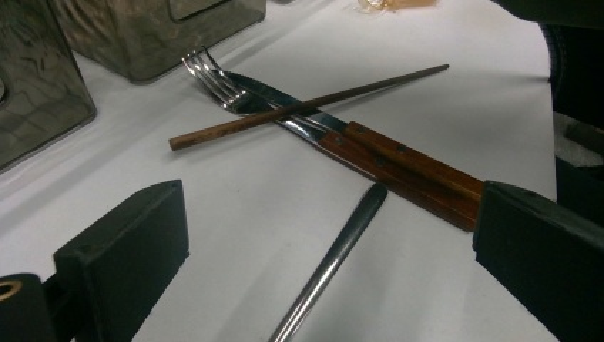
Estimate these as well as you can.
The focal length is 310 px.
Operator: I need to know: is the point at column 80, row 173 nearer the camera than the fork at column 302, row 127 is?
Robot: Yes
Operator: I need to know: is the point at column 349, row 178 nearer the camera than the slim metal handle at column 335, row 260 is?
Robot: No
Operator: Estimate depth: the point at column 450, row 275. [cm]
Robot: 14.7 cm
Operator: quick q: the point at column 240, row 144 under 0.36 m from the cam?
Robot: Yes
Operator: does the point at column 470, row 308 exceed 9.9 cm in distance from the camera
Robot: Yes
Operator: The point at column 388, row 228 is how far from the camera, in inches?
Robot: 6.3 in
